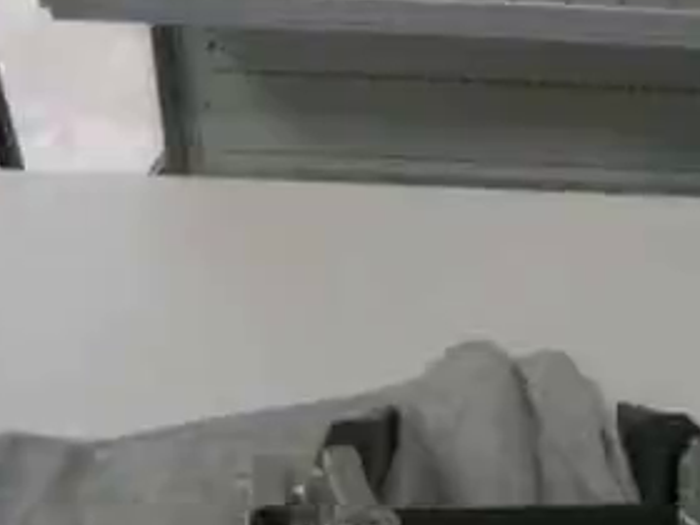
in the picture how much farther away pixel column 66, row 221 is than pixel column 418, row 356 Approx. 7.0 centimeters.
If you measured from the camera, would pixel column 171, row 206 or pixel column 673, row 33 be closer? Pixel column 171, row 206.
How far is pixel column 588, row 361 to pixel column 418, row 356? Approx. 4.9 centimeters.
